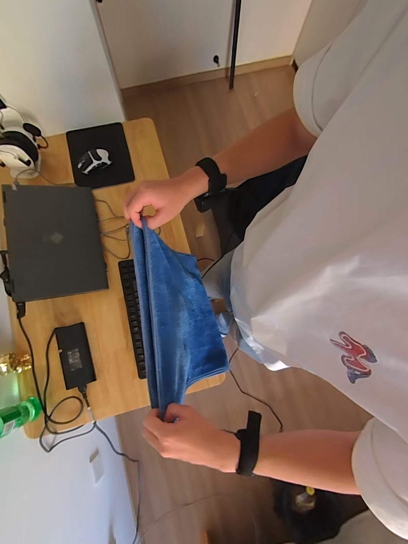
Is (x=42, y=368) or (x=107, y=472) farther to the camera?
(x=107, y=472)

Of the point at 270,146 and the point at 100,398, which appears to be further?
the point at 100,398

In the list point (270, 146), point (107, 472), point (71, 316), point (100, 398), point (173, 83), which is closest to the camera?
point (270, 146)

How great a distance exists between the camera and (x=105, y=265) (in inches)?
28.59

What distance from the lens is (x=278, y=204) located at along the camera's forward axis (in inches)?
17.29

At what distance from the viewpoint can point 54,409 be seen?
58.3 cm

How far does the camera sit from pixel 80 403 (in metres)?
0.600

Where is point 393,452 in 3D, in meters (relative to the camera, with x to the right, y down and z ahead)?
(0.209, 0.202, 0.242)

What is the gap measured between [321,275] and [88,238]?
71.4 cm

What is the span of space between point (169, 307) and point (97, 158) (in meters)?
0.645

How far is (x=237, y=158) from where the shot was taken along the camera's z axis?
1.455ft

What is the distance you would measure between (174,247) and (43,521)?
4.574ft

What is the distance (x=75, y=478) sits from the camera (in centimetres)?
104.5

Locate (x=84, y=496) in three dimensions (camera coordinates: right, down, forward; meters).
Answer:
(-0.626, 1.179, 1.029)

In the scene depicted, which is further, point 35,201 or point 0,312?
point 35,201

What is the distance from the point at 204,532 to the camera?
3.507ft

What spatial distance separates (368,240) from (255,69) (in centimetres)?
273.8

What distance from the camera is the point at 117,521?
3.046 ft

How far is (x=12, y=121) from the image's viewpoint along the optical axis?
0.757m

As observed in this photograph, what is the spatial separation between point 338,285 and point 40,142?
3.258 ft

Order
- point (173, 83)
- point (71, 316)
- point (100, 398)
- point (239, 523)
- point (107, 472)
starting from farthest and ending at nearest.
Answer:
point (173, 83)
point (107, 472)
point (239, 523)
point (71, 316)
point (100, 398)

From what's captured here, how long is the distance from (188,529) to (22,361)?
127.1 centimetres

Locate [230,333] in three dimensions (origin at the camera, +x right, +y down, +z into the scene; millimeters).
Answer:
(111, 273, 945)
